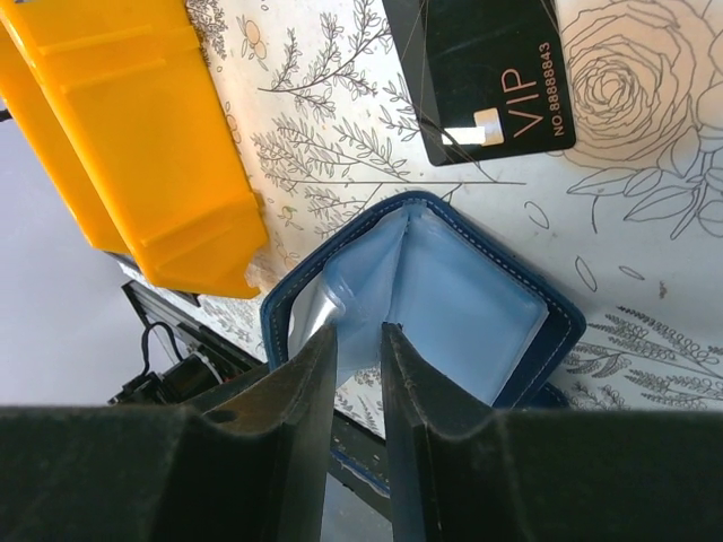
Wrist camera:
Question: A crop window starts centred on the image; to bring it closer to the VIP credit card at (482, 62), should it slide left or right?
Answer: Right.

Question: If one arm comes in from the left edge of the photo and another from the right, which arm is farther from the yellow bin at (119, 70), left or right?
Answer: Right.

